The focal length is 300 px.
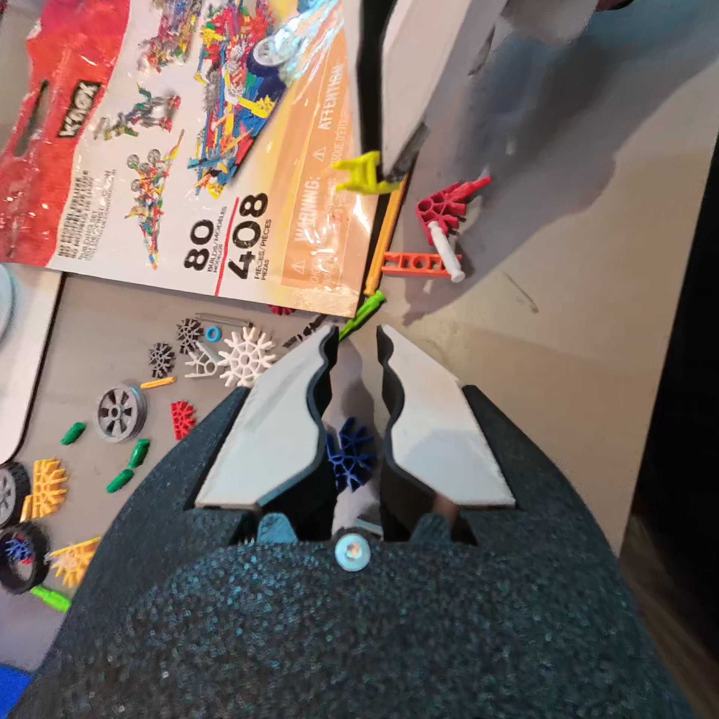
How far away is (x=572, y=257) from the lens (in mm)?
133

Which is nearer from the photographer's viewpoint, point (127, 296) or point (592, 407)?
point (592, 407)

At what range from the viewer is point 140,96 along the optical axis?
0.718ft

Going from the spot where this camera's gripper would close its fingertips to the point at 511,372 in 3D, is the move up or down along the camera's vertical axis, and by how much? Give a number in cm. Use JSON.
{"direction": "down", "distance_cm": 2.1}

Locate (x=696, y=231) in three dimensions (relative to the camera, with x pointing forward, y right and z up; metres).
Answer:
(0.124, 0.139, 0.053)

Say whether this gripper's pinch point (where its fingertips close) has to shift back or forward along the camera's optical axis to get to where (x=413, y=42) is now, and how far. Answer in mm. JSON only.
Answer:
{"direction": "back", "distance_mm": 86}

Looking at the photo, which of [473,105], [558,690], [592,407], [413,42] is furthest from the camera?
[473,105]

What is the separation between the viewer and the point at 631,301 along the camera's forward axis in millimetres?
125

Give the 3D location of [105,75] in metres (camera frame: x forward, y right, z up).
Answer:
(0.234, -0.196, 0.220)

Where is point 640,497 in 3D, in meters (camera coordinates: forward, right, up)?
(0.142, 0.133, -0.065)

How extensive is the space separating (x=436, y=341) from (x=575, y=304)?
60 millimetres

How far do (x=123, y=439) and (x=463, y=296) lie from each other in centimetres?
21.8

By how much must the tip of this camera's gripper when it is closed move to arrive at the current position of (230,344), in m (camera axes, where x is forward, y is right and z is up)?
(0.022, -0.074, -0.007)

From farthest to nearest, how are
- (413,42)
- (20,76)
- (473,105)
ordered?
1. (20,76)
2. (473,105)
3. (413,42)

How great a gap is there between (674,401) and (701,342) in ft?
0.083

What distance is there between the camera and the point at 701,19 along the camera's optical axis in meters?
0.128

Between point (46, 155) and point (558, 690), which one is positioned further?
point (46, 155)

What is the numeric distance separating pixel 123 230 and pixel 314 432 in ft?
0.745

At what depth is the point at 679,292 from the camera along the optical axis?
0.397 feet

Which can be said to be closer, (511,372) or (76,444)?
(511,372)

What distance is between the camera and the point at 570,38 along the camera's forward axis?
86 mm

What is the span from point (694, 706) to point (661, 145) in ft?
0.975

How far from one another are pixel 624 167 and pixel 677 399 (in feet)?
0.332

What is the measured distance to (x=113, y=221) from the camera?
213 millimetres

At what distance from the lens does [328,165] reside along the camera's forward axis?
15.4 centimetres

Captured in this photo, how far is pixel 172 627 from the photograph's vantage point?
4.3 centimetres

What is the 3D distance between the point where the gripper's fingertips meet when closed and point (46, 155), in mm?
294
